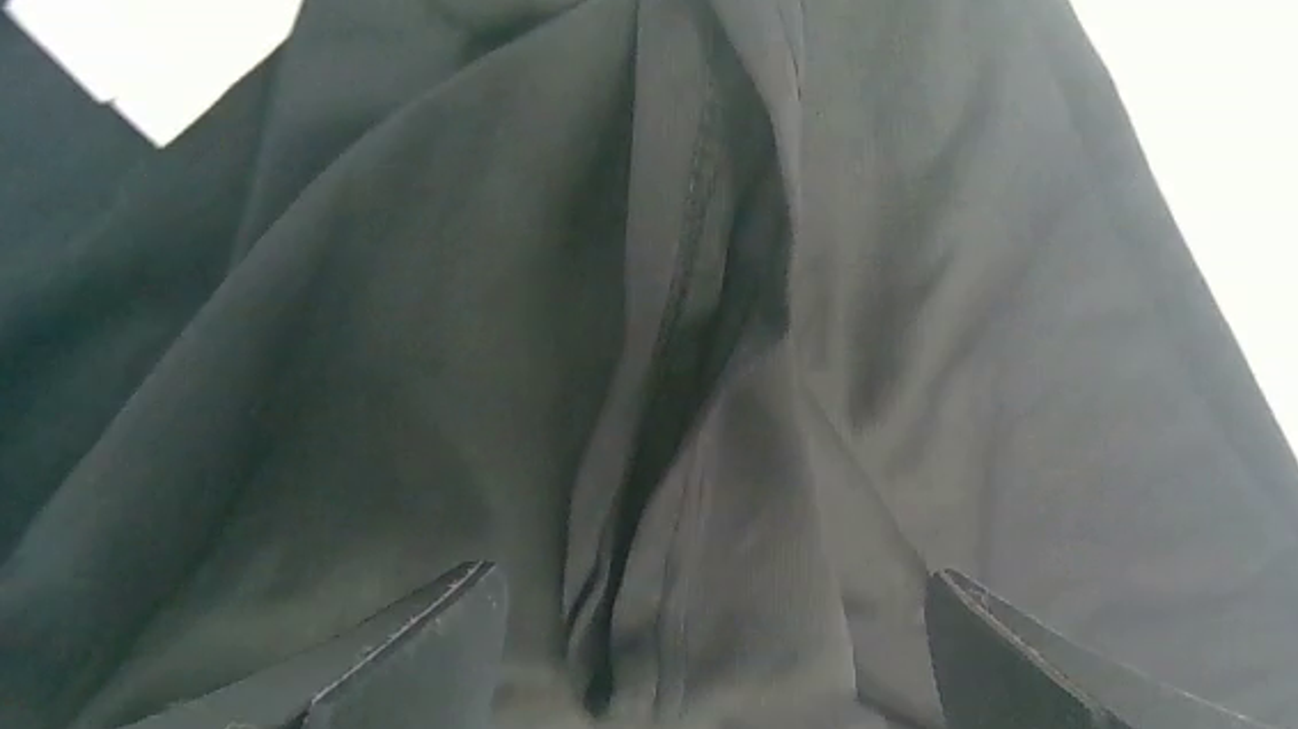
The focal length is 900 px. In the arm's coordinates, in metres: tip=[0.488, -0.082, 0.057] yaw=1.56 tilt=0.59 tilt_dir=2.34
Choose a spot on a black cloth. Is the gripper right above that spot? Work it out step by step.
Black cloth: at (716, 273)
Spot straight below the gripper: (631, 491)
Offset right in the image ≈ 0.019 m
Offset up in the image ≈ 0.041 m
Image right, in the arm's axes = (cos(yaw), sin(yaw)) = (cos(1.56), sin(1.56)) = (0.011, 1.000)
Image up, in the arm's axes = (-sin(yaw), cos(yaw)) = (-1.000, 0.011)
Move = offset right × image right + offset up × image up = 0.019 × (0.011, 1.000) + 0.041 × (-1.000, 0.011) = (-0.041, 0.019) m
Goal = tip + move = (0.488, -0.082) + (-0.041, 0.019) = (0.447, -0.063) m
Length of the move = √((-0.041)² + 0.019²) = 0.045 m
Lined up (within 0.02 m)? 0.045 ≥ 0.02, so no
